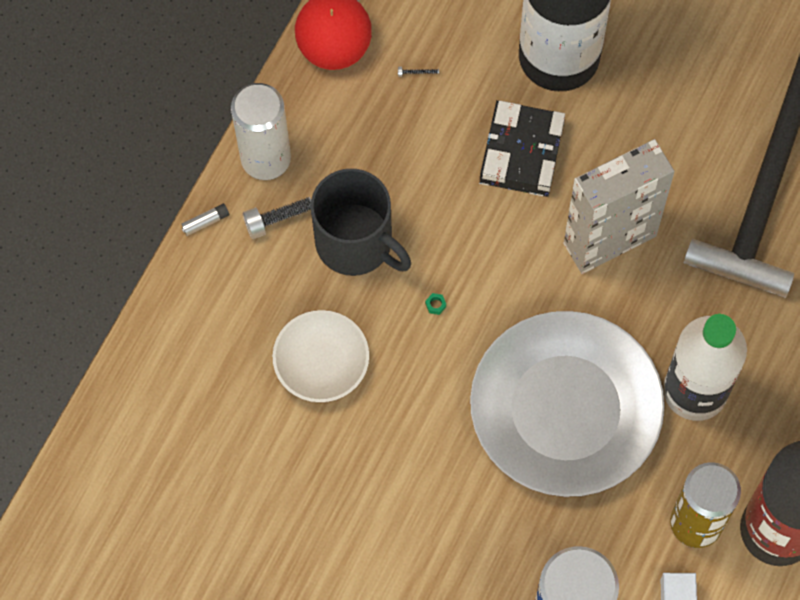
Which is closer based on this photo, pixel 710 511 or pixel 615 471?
pixel 710 511

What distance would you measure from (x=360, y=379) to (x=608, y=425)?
25.4 centimetres

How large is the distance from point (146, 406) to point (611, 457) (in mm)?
472

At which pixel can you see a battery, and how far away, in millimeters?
(205, 219), 2287 millimeters

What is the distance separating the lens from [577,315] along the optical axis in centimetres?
224.0

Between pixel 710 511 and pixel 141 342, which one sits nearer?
pixel 710 511

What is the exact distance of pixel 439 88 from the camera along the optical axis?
7.712 feet

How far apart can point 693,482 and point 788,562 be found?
166 mm

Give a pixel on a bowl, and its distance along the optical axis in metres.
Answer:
(320,356), 2.246 metres

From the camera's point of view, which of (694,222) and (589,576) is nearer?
(589,576)

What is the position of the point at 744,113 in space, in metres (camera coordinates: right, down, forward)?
(0.366, -0.198, 2.338)

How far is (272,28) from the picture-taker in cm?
311.6

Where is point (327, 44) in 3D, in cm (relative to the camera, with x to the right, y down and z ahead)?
(-7.6, -26.6, 229.7)

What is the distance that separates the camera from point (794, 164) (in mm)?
2318

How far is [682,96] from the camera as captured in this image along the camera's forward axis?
2.345m

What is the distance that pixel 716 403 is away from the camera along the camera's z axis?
2.177 meters

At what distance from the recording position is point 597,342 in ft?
7.350

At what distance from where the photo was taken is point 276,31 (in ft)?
10.217

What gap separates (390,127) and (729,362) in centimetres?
47.3
